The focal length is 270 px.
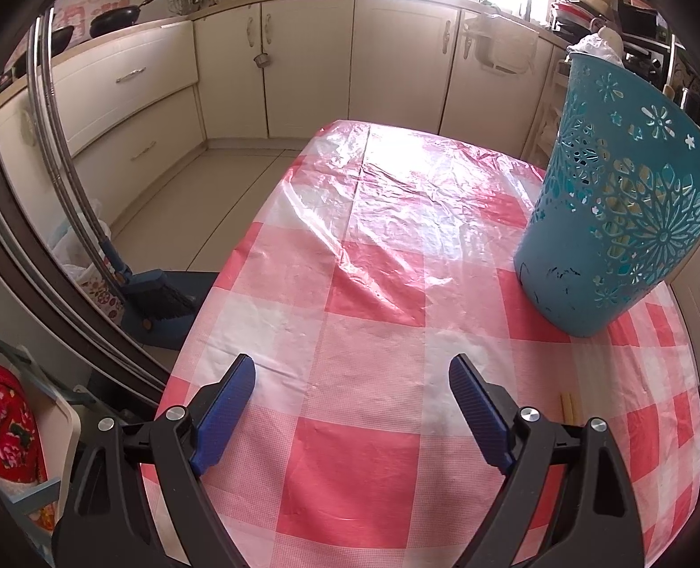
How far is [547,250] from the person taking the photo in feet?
0.443

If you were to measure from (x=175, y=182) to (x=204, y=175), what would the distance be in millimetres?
149

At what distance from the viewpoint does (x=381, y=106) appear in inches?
35.40

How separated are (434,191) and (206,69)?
1267 mm

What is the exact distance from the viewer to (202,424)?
0.220 ft

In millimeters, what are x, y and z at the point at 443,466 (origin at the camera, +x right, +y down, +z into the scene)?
(41, 81, 96)

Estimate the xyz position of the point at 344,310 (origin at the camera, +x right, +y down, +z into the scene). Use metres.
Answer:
(-0.003, 0.014, 0.145)

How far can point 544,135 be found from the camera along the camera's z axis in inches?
26.58

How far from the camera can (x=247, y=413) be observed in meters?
0.106

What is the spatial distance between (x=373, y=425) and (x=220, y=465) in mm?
70

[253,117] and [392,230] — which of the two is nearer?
[392,230]

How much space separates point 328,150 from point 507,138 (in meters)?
0.988

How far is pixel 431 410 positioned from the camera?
11.4 centimetres

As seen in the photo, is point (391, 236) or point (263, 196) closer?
point (391, 236)

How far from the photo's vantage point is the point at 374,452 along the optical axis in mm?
101

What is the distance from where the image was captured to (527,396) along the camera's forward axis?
0.384ft

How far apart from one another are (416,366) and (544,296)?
3.94 inches

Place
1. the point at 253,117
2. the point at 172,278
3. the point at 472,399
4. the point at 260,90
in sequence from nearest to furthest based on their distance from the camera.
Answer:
the point at 472,399, the point at 172,278, the point at 260,90, the point at 253,117

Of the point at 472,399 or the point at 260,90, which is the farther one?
the point at 260,90

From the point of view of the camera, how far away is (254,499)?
82mm

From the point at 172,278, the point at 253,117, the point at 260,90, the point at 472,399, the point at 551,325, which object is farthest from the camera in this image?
the point at 253,117

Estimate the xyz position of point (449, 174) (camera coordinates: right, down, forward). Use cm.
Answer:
(10.0, -11.1, 24.9)

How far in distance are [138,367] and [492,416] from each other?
17.25 inches
